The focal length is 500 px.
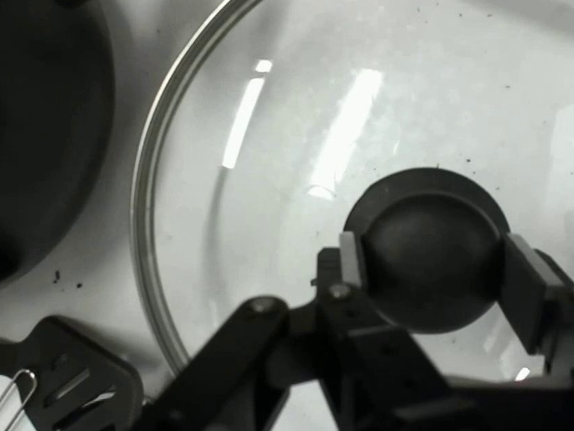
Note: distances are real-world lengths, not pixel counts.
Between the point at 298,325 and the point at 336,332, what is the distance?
1.3cm

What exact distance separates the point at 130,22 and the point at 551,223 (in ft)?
0.821

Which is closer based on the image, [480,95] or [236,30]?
[480,95]

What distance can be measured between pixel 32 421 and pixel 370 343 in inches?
11.33

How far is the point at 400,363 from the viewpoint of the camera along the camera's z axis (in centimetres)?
9.2

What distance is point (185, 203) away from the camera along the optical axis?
0.931 feet

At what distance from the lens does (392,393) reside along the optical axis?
0.280 ft

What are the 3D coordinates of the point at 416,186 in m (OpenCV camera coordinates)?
(0.044, -0.010, 0.165)

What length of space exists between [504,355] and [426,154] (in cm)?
10.5

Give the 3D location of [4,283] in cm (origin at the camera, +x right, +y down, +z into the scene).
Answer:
(-14.3, 3.5, 27.2)

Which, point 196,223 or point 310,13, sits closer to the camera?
point 310,13

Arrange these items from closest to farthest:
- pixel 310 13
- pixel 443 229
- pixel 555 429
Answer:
pixel 555 429, pixel 443 229, pixel 310 13

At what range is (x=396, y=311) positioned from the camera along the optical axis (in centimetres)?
15.7

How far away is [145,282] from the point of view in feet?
0.726

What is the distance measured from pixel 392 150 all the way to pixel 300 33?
3.09 inches

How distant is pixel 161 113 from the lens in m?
0.212

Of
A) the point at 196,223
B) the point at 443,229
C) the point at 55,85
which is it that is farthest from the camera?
the point at 196,223

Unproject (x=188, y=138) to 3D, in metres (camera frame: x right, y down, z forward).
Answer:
(-0.054, -0.042, 0.282)

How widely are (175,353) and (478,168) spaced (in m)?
0.163

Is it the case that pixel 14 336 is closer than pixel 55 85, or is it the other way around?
pixel 55 85

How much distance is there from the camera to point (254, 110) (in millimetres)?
270

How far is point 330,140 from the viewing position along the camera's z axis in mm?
257

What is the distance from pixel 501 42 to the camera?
0.757ft
